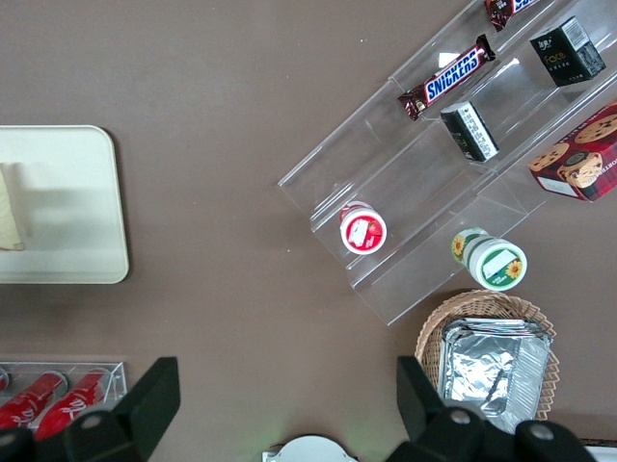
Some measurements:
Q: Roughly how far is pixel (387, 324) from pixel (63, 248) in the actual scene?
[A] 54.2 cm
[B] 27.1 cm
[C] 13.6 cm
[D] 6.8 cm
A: A
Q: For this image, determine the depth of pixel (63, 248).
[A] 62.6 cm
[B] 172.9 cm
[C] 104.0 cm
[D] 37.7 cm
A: A
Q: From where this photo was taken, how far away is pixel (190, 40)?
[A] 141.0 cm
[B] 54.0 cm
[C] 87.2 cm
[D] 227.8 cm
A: B
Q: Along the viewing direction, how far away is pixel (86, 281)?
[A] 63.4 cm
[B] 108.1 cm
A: A
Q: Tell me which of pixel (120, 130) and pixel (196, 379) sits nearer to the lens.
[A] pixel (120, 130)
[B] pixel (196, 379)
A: A
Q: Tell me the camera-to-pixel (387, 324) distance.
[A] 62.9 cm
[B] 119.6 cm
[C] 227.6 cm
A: A
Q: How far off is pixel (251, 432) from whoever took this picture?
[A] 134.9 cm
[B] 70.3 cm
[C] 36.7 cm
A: B
